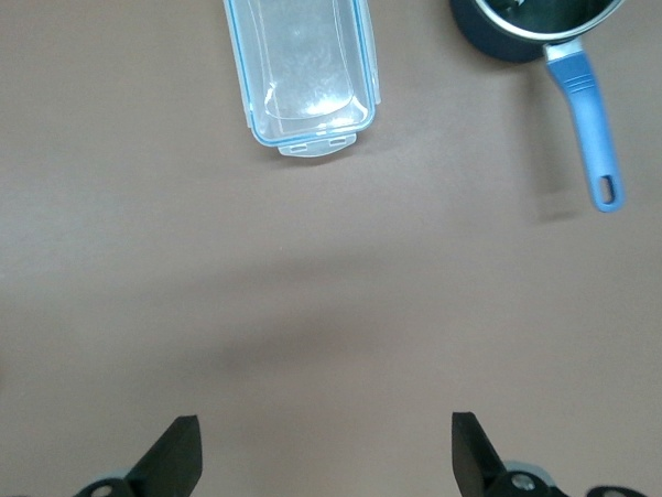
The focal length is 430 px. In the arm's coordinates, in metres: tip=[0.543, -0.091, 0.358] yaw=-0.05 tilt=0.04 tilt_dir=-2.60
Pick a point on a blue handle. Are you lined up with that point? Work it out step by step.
Blue handle: at (582, 105)
Going straight down, the gripper lands at: (354, 273)
Offset right in the picture ≈ 0.225 m
Offset up in the picture ≈ 0.175 m
Picture right, in the arm's axes = (cos(yaw), sin(yaw)) = (cos(-0.05), sin(-0.05)) = (0.999, -0.050)
Picture up, in the arm's axes = (-sin(yaw), cos(yaw)) = (0.050, 0.999)
Move = offset right * picture right + offset up * picture up = 0.225 * (0.999, -0.050) + 0.175 * (0.050, 0.999) = (0.234, 0.164) m
Goal = tip + move = (0.543, -0.091) + (0.234, 0.164) = (0.777, 0.073) m
Length of the move = sqrt(0.234^2 + 0.164^2) = 0.286 m
Lined up (within 0.02 m)? 0.286 >= 0.02, so no
